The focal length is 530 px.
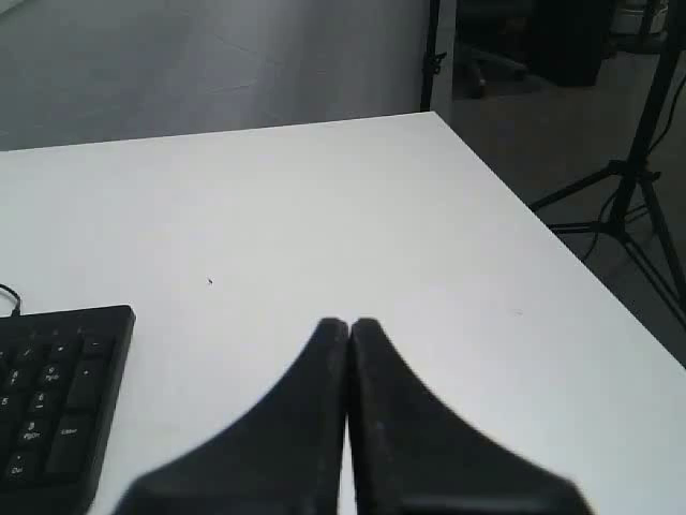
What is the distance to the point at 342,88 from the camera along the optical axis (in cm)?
114.9

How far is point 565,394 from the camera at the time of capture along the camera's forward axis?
1.072 feet

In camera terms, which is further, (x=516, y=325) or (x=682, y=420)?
(x=516, y=325)

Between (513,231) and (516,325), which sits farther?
(513,231)

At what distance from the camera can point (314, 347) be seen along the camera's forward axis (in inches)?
3.88

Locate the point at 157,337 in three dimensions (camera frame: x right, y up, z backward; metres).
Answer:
(-0.129, -0.071, -0.369)

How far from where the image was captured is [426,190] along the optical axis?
53.6 centimetres

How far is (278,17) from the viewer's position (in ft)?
3.42

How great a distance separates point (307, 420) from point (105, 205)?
49.9 cm

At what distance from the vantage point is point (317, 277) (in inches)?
16.60

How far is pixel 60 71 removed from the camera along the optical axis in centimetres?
98.3

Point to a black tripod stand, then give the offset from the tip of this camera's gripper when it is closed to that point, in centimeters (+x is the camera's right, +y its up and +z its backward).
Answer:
(634, 172), offset (72.0, 18.9, -119.8)

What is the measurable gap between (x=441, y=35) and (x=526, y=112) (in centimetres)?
201.4

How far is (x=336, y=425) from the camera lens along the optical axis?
0.07 m

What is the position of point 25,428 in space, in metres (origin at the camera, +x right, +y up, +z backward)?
(-0.173, -0.105, -0.290)

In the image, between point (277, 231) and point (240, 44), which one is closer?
point (277, 231)

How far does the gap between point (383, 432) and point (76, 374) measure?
307mm

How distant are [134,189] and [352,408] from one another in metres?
0.50
